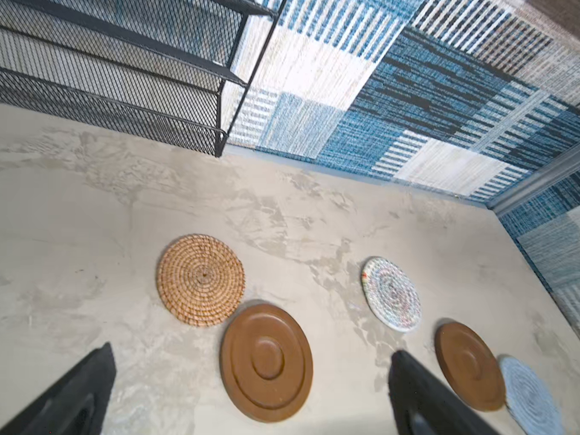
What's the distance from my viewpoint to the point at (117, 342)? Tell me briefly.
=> The range from the camera to the point at (117, 342) is 10 inches.
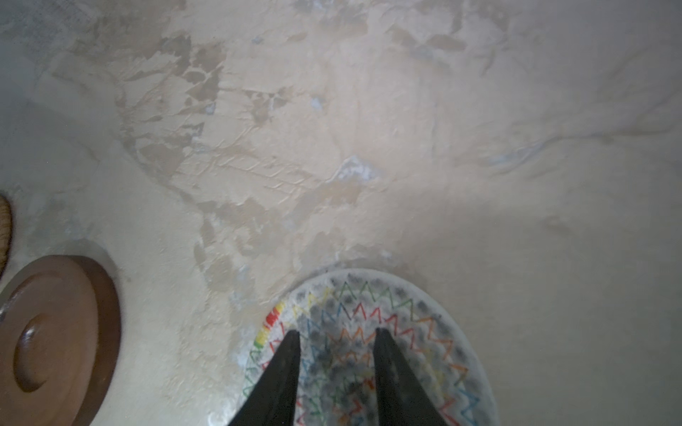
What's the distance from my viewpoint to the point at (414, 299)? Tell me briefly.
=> The range from the camera to the point at (414, 299) is 4 inches.
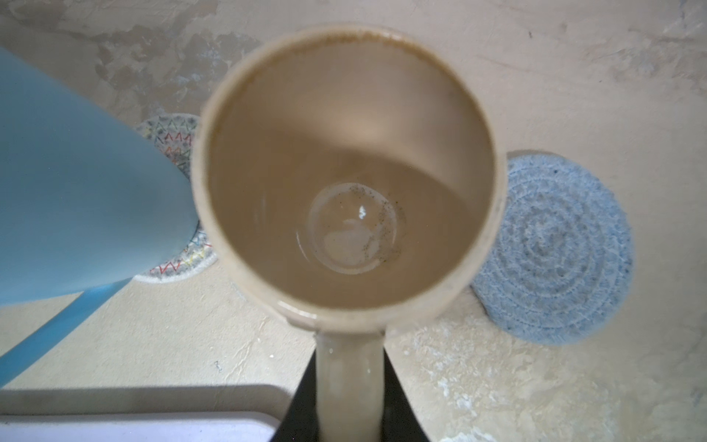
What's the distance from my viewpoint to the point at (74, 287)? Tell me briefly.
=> The range from the camera to the point at (74, 287) is 4 inches.
